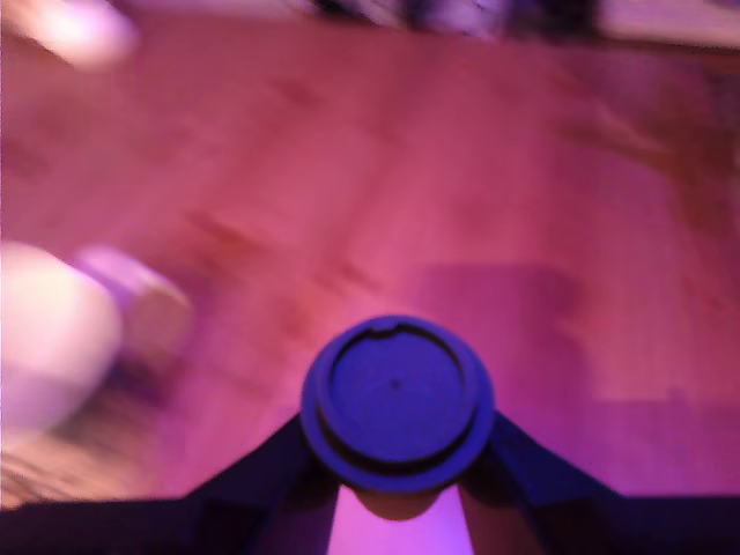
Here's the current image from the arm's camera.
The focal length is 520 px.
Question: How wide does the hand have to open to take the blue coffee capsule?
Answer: 3.4 centimetres.

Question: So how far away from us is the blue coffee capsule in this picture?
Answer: 8.8 centimetres.

